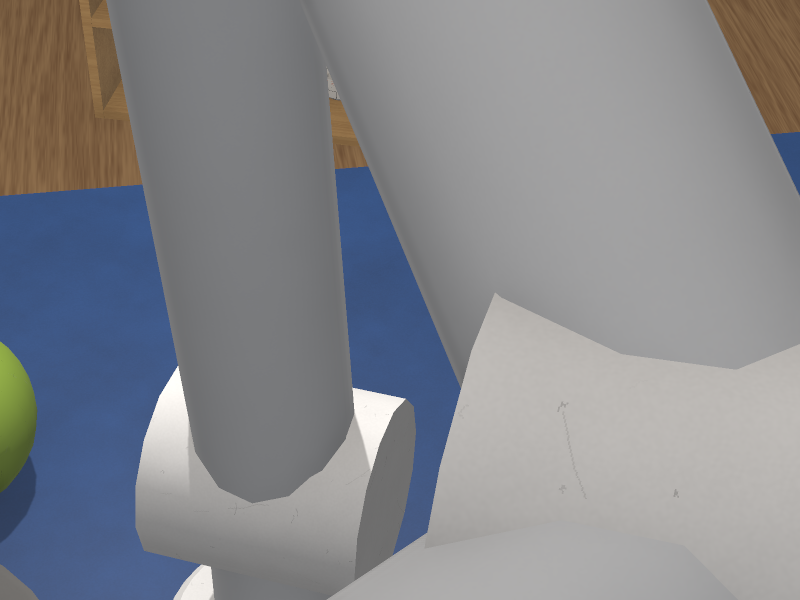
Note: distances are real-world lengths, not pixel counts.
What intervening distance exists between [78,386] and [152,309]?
2.39 inches

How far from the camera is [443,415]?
0.73 m

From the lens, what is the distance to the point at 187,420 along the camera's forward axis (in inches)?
20.83

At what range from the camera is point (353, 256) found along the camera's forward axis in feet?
2.69

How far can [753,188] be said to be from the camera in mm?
209

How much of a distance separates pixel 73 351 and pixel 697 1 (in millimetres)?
581

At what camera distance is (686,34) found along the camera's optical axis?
214 millimetres

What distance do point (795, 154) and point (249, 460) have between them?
482mm

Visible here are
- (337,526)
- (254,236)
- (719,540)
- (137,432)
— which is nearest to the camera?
(719,540)

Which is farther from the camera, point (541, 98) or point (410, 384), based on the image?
point (410, 384)

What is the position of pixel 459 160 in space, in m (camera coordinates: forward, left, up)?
(0.212, -0.008, 0.018)

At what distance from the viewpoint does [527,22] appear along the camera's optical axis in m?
0.21

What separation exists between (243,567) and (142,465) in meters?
0.05

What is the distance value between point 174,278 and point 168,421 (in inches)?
3.42

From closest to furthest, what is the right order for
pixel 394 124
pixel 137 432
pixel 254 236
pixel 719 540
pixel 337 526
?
pixel 719 540, pixel 394 124, pixel 254 236, pixel 337 526, pixel 137 432

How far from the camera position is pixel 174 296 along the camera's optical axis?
1.523 feet

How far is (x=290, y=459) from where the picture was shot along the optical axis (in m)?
0.51

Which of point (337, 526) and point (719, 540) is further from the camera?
point (337, 526)

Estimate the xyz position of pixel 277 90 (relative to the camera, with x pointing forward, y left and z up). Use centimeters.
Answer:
(40.4, 3.0, 5.2)

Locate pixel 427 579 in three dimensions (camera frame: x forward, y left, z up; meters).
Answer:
(0.189, -0.003, -0.032)

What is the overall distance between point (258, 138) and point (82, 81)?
202.3 cm

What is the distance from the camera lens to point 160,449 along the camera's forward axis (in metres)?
0.53

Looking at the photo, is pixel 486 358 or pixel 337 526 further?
pixel 337 526
